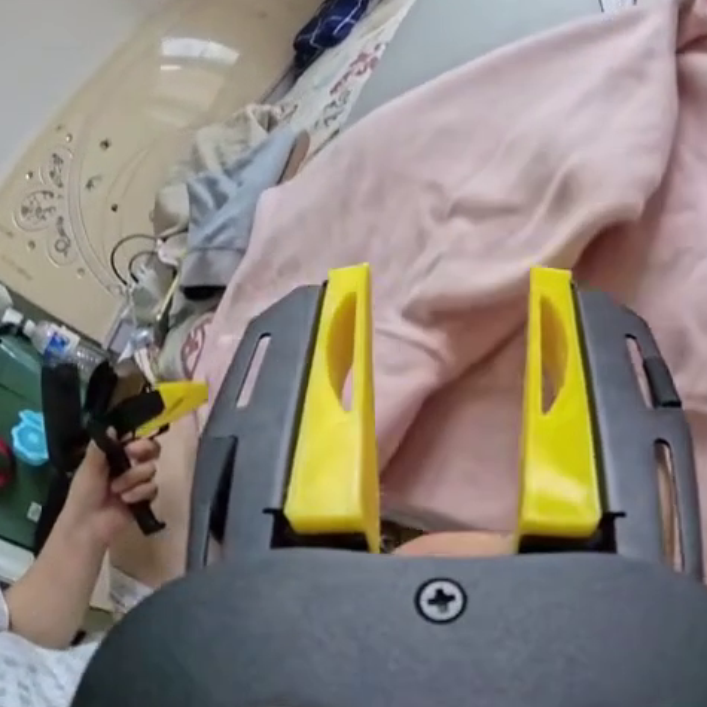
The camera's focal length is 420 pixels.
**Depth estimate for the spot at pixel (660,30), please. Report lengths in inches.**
7.7 in

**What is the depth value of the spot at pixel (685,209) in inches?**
7.1 in

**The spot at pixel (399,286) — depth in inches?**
12.6 in

